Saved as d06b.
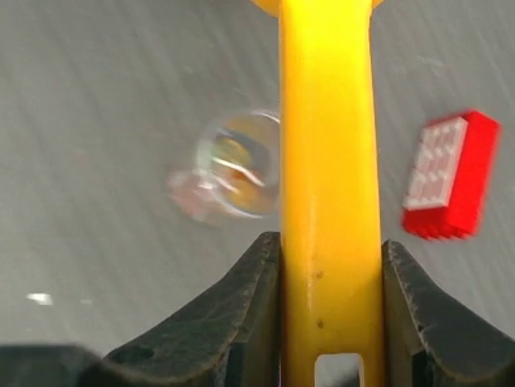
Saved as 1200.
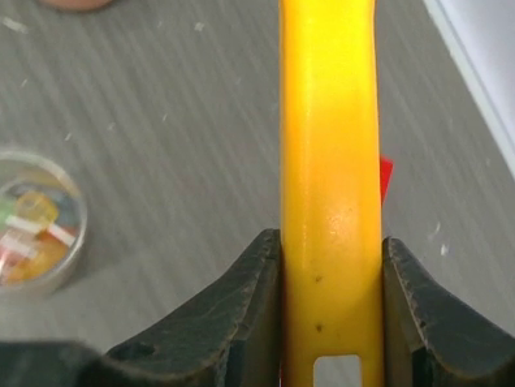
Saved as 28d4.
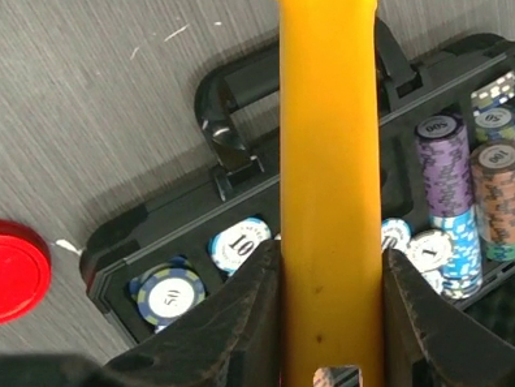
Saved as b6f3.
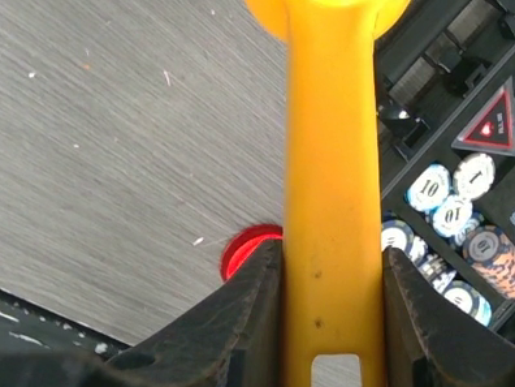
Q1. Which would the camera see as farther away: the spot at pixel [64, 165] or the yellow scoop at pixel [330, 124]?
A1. the spot at pixel [64, 165]

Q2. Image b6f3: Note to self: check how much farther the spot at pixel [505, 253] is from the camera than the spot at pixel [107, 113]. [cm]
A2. 8.1 centimeters

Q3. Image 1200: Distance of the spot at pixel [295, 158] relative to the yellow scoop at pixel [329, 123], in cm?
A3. 1.1 centimeters

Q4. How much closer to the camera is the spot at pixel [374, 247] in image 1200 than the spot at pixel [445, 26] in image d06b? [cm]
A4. 38.4 centimeters

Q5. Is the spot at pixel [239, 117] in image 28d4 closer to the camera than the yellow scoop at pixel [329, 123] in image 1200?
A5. no

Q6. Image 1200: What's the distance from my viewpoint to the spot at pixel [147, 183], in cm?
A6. 39.3 centimeters

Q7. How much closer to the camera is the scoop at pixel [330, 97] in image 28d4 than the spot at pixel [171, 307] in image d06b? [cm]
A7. 28.1 centimeters

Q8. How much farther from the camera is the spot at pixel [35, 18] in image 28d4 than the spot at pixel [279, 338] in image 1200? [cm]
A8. 17.8 centimeters

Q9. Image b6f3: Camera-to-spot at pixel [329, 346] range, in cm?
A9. 11.8 centimeters

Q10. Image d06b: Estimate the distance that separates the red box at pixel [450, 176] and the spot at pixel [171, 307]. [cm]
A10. 22.8 centimeters

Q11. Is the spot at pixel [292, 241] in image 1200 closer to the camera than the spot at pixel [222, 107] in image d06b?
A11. yes

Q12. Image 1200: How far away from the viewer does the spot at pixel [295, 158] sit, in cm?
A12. 12.3 centimeters

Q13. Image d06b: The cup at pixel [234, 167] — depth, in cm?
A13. 37.7 centimeters

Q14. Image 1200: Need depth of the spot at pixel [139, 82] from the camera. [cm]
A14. 40.6 centimeters

